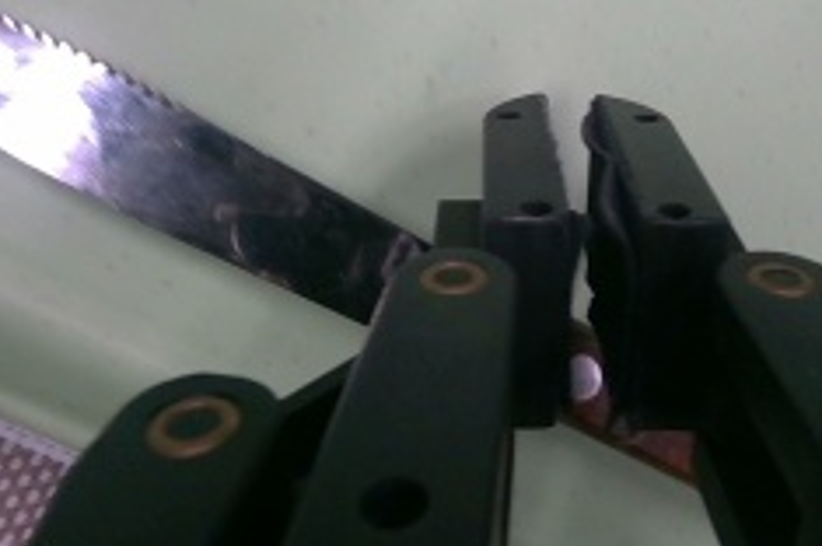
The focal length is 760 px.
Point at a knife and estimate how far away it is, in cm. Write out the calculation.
Pixel: (106, 148)
Opposite edges: (57, 179), (114, 71)
Size in the image = sqrt((114 - 57)^2 + (179 - 71)^2) = 122 px
True size ≈ 1.5 cm
Depth = focal length * true size / size in the image = 760 * 1.5 / 122 = 9.3 cm
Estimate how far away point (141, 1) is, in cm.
9.6
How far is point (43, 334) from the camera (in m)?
0.09
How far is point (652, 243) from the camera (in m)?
0.08
